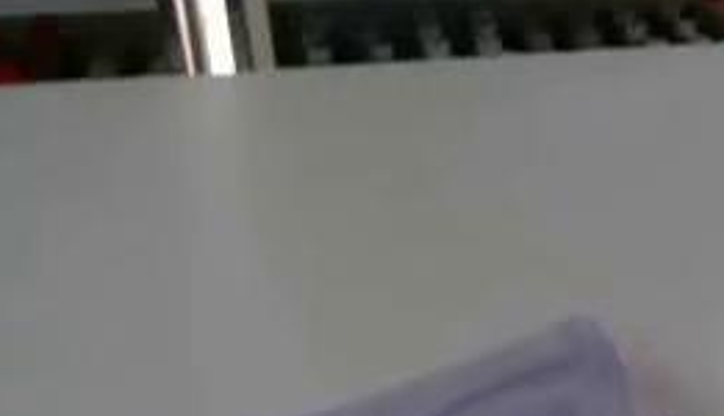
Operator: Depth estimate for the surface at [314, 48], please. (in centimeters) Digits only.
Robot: 123.4
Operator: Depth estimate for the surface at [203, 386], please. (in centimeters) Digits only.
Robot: 30.9
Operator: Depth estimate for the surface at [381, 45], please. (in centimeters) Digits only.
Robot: 122.1
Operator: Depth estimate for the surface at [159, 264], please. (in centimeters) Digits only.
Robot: 37.9
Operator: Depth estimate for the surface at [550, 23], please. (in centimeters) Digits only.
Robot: 128.1
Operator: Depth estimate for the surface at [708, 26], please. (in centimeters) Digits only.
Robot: 122.8
